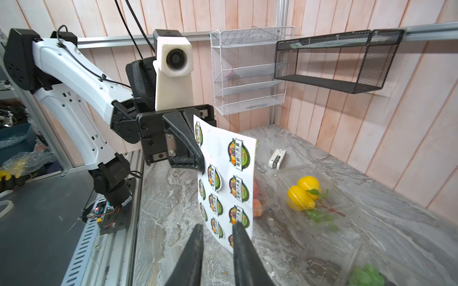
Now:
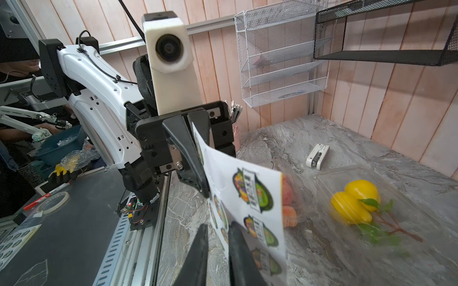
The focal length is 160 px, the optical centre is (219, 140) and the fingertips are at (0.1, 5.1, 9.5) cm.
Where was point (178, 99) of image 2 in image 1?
[174, 99]
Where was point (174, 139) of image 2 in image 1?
[173, 128]
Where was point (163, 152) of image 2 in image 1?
[159, 141]
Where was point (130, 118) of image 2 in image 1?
[117, 116]
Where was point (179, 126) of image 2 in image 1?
[178, 119]
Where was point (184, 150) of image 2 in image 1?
[184, 136]
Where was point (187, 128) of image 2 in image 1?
[184, 121]
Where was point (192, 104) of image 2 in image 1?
[185, 104]
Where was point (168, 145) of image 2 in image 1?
[165, 135]
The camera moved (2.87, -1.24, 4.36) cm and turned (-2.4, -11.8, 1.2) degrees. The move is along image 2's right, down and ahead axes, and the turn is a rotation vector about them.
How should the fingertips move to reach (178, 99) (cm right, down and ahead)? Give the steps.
Match in image 1: (174, 99)
Lens distortion: small
Without the rotation = (174, 99) rotated by (2.4, 11.8, -1.2) degrees = (207, 94)
Disparity in x = 207 - 178 = 29 px
Pixels from centre = 207 - 219 = -12 px
Depth = (focal length * move right - pixels from centre * move ahead) / disparity = (160 * 2.87 - (-12) * 4.36) / 29 = (459.2 - (-52.32)) / 29 = 511.52 / 29 = 17.6 cm
Right of the camera ≈ -4.5 cm
Down from the camera ≈ -4.2 cm
From the fingertips = (right, down, depth) - fingertips = (-4.5, -4.2, 17.6) - (0.1, 5.1, 9.5) = (-4.6, -9.3, 8.1) cm
If I closed now, would that point be between the fingertips? no
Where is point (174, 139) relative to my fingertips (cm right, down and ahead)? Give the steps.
Match in image 1: (173, 128)
Lens distortion: small
Without the rotation = (173, 128) rotated by (2.4, 11.8, -1.2) degrees = (207, 122)
Disparity in x = 207 - 174 = 33 px
Pixels from centre = 207 - 219 = -12 px
Depth = (focal length * move right - pixels from centre * move ahead) / disparity = (160 * 2.87 - (-12) * 4.36) / 33 = (459.2 - (-52.32)) / 33 = 511.52 / 33 = 15.5 cm
Right of the camera = (x - centre x) * depth / focal length = (174 - 219) * 15.5 / 160 = -4.4 cm
Down from the camera = (y - centre y) * depth / focal length = (139 - 140) * 15.5 / 160 = -0.1 cm
From the fingertips = (right, down, depth) - fingertips = (-4.4, -0.1, 15.5) - (0.1, 5.1, 9.5) = (-4.5, -5.2, 6.0) cm
If I closed now, would that point be between the fingertips? no
